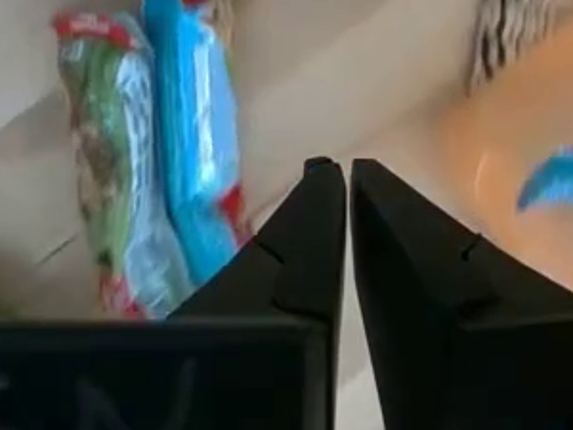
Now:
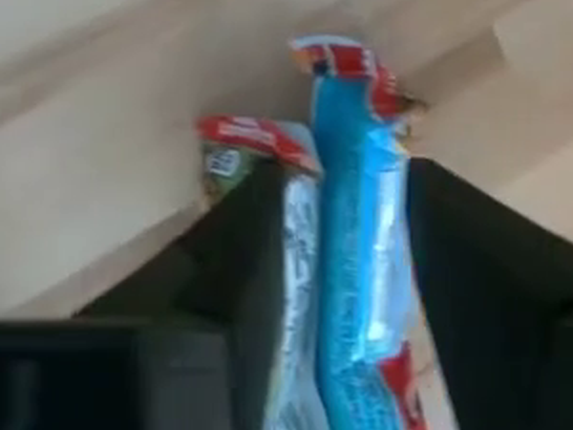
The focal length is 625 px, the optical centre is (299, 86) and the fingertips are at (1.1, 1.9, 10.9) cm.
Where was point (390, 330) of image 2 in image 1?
[218, 168]
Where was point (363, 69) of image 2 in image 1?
out of view
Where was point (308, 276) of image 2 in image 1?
[146, 131]
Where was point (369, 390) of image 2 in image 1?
[206, 215]
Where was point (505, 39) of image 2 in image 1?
out of view
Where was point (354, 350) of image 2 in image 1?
[192, 187]
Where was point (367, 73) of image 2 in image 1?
out of view
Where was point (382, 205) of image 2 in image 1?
[200, 72]
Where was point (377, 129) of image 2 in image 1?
[189, 14]
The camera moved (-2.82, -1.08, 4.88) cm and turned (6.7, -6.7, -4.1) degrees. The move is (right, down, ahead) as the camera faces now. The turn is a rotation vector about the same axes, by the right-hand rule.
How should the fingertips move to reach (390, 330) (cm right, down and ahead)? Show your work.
Match in image 1: (218, 168)
Lens distortion: small
With the camera's turn undone = (218, 168) rotated by (-6.7, 6.7, 4.1) degrees = (282, 239)
Disparity in x = 282 - 390 = -108 px
Pixels from centre = 282 - 299 = -17 px
Depth = (focal length * move right - pixels from centre * move ahead) / disparity = (625 * (-2.82) - (-17) * 4.88) / (-108) = (-1762.5 - (-82.96)) / (-108) = -1679.54 / (-108) = 15.6 cm
Right of the camera = (x - centre x) * depth / focal length = (390 - 299) * 15.6 / 625 = 2.3 cm
Down from the camera = (y - centre y) * depth / focal length = (330 - 86) * 15.6 / 625 = 6.1 cm
From the fingertips = (right, down, depth) - fingertips = (2.3, 6.1, 15.6) - (1.1, 1.9, 10.9) = (1.2, 4.2, 4.7) cm
Between the fingers? no
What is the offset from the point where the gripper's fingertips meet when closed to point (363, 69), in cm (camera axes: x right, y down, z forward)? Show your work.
Match in image 1: out of view, so can't triangulate
Depth by eye ~ 14.9 cm
Right of the camera = (x - centre x) * depth / focal length = (363 - 299) * 14.9 / 625 = 1.5 cm
Down from the camera = (y - centre y) * depth / focal length = (69 - 86) * 14.9 / 625 = -0.4 cm
From the fingertips = (right, down, depth) - fingertips = (1.5, -0.4, 14.9) - (1.1, 1.9, 10.9) = (0.4, -2.3, 4.0) cm
Between the fingers? no
